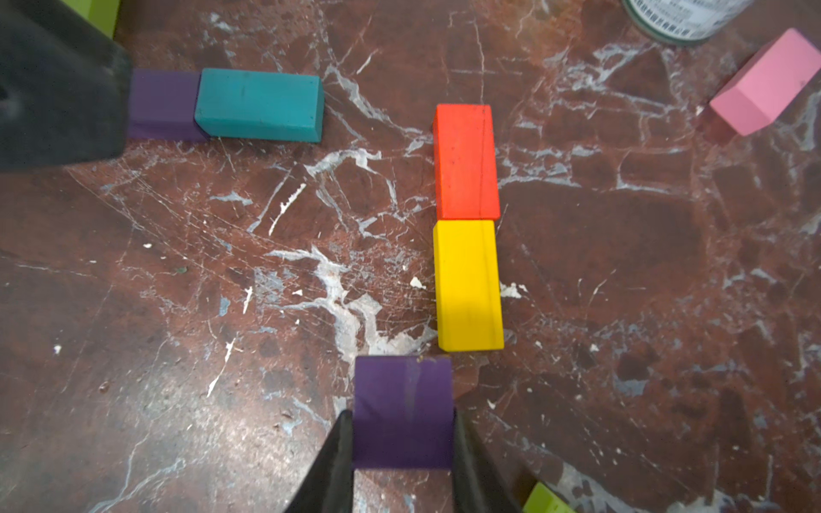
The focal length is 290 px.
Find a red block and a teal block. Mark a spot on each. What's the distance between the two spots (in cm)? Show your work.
Red block: at (463, 123), depth ≈ 15.3 cm
Teal block: at (249, 104), depth ≈ 14.8 cm
Offset across the image ≈ 11.1 cm
Depth offset = 15.3 − 14.8 = 0.5 cm
Total distance = √(offset across the image² + depth offset²) = √(11.1² + 0.5²) = 11.1 cm
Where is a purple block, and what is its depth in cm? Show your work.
Pixel: (403, 387)
Opposite edges: (353, 412), (453, 412)
Apparent size = 453 − 353 = 100 px
Physical size ≈ 3.0 cm
Distance = focal length × physical size ÷ apparent size = 290 × 3.0 ÷ 100 = 8.7 cm
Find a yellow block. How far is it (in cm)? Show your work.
Pixel: (468, 300)
Opposite edges: (436, 286), (499, 283)
Apparent size = √((499 − 436)² + (286 − 283)²) = 63 px
Physical size ≈ 3.1 cm
Distance = focal length × physical size ÷ apparent size = 290 × 3.1 ÷ 63 = 14.3 cm
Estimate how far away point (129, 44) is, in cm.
16.6
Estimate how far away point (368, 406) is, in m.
0.087
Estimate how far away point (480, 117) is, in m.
0.155
